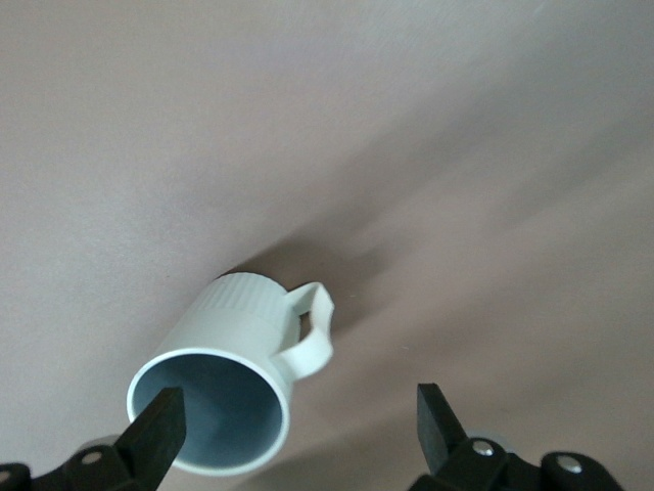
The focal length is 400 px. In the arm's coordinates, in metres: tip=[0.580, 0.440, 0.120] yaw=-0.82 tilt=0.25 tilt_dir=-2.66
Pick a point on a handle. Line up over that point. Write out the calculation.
Handle: pixel (310, 355)
Going straight down, the gripper lands at: (312, 335)
Error right in the picture ≈ -0.002 m
Error up in the picture ≈ -0.009 m
Picture right, in the arm's axes = (cos(yaw), sin(yaw)) = (cos(-0.82), sin(-0.82)) = (0.682, -0.731)
Picture up, in the arm's axes = (-sin(yaw), cos(yaw)) = (0.731, 0.682)
Move = error right * picture right + error up * picture up = -0.002 * (0.682, -0.731) + (-0.009) * (0.731, 0.682) = (-0.008, -0.005) m
New position = tip + move = (0.580, 0.440) + (-0.008, -0.005) = (0.572, 0.435) m
Length of the move = sqrt((-0.008)^2 + (-0.005)^2) = 0.009 m
Lined up to begin with (within 0.02 m)? 0.009 < 0.02, so yes
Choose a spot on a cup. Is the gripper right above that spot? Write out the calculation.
Cup: pixel (235, 353)
Going straight down, the gripper lands at: (312, 335)
Error right in the picture ≈ -0.033 m
Error up in the picture ≈ 0.005 m, ignoring height (the point only appears below the landing spot because of the viewpoint)
Picture right, in the arm's axes = (cos(yaw), sin(yaw)) = (cos(-0.82), sin(-0.82)) = (0.682, -0.731)
Picture up, in the arm's axes = (-sin(yaw), cos(yaw)) = (0.731, 0.682)
Move = error right * picture right + error up * picture up = -0.033 * (0.682, -0.731) + 0.005 * (0.731, 0.682) = (-0.019, 0.028) m
New position = tip + move = (0.580, 0.440) + (-0.019, 0.028) = (0.561, 0.468) m
Length of the move = sqrt((-0.019)^2 + 0.028^2) = 0.034 m
Lined up (within 0.02 m)? 0.034 >= 0.02, so no
